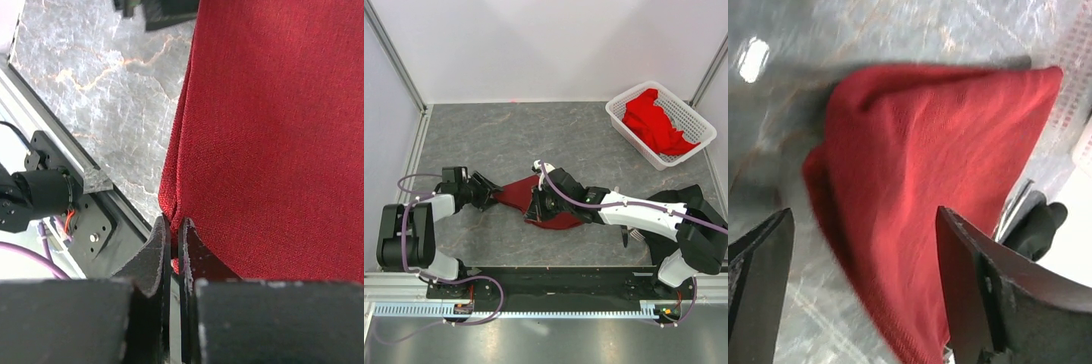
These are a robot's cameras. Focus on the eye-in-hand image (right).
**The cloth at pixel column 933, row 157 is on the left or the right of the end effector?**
right

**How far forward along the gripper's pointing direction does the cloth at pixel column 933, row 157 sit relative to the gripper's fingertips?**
56 millimeters

